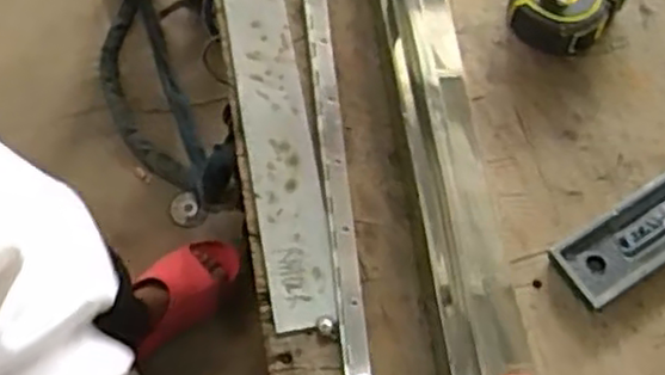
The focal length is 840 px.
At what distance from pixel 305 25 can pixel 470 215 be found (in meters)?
0.19

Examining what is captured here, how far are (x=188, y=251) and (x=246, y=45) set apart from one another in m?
0.71

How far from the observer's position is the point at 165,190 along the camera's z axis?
4.669 ft

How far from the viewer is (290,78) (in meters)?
0.61

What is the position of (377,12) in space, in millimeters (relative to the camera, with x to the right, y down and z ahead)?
(35, -133, 631)

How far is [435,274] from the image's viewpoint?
0.55 m

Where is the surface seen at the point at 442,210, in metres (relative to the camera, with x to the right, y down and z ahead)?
(0.074, 0.015, 0.568)

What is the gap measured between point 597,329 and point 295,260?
196 millimetres

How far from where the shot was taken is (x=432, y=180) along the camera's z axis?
0.58m

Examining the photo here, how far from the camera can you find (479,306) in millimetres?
539

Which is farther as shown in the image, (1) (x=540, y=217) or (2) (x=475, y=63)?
(2) (x=475, y=63)

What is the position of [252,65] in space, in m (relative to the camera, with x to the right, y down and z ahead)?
(-0.060, -0.091, 0.620)

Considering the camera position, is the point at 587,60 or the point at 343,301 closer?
the point at 343,301

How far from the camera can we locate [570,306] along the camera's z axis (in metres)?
0.54

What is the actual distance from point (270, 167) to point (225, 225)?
2.579ft

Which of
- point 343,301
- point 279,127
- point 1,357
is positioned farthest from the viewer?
point 279,127

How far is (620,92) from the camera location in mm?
601

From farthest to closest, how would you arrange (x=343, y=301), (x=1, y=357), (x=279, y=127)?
(x=279, y=127), (x=343, y=301), (x=1, y=357)

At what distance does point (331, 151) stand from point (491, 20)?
16.3 cm

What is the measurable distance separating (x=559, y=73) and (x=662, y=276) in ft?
0.53

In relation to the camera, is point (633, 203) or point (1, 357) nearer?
point (1, 357)

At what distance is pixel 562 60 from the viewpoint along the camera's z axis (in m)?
0.61

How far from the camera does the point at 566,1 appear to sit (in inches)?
23.70
